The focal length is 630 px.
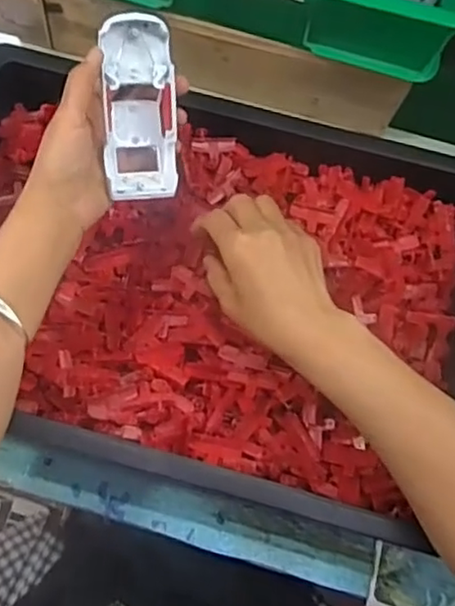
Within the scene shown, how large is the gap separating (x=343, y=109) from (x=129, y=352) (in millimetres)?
329

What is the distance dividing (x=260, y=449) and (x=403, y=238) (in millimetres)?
213

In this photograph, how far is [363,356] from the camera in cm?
42.1

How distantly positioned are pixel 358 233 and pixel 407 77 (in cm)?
15.3

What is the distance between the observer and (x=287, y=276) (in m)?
0.44

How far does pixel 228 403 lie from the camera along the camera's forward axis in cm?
48.8

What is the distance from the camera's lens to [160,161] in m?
0.48

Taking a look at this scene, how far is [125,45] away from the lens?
44.9 centimetres

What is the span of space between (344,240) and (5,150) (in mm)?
307

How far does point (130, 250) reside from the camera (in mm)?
545

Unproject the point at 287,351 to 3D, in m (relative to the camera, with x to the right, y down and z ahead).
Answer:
(0.040, 0.033, 0.437)

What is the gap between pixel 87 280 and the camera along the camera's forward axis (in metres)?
0.53

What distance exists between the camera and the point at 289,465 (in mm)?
479

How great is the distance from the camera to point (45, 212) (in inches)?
16.80

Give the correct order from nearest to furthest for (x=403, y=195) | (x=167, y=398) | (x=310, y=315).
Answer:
(x=310, y=315), (x=167, y=398), (x=403, y=195)

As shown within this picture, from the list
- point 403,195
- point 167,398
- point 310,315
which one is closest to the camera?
point 310,315

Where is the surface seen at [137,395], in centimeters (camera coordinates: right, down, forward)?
(-6.8, 7.0, 47.5)

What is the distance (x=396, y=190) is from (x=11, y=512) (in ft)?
1.71

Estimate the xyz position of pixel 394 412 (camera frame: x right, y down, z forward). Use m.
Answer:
(0.103, 0.068, 0.406)

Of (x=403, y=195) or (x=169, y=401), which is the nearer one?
(x=169, y=401)

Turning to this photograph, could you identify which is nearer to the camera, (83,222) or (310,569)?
(83,222)

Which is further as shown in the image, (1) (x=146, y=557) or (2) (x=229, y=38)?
(2) (x=229, y=38)

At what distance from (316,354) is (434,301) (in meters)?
0.16
